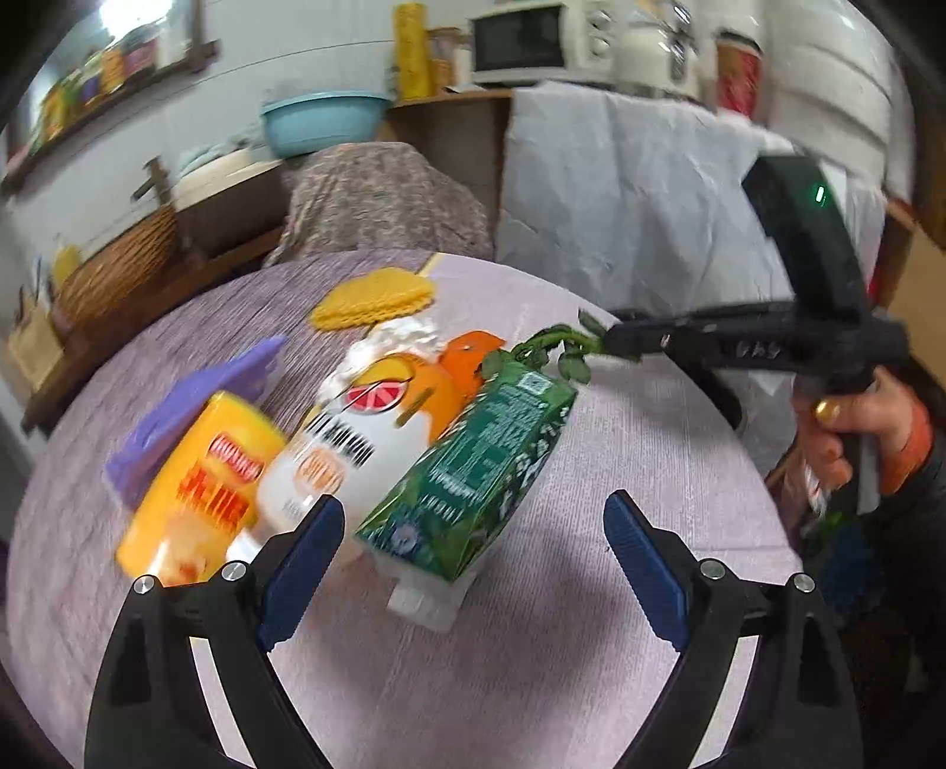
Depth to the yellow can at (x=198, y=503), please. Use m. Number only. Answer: 0.126
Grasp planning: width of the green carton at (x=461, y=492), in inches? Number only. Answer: 1.7
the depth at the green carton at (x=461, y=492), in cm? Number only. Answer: 14.0
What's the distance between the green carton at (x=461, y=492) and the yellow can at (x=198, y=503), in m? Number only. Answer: 0.123
